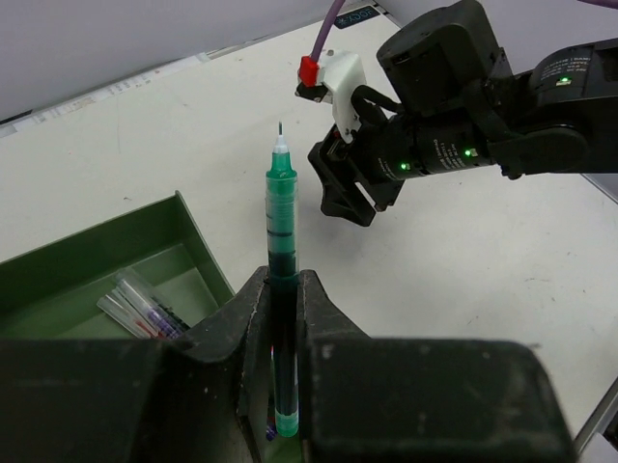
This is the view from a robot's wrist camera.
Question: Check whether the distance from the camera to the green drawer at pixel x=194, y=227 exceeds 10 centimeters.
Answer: Yes.

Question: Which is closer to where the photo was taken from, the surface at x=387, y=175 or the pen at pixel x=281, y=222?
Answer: pen at pixel x=281, y=222

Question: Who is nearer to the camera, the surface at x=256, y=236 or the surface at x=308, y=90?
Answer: surface at x=308, y=90

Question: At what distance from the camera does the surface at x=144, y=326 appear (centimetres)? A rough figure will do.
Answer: 25

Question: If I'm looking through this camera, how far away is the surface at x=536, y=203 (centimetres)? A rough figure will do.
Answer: 56

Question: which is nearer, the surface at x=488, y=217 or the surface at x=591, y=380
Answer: surface at x=591, y=380

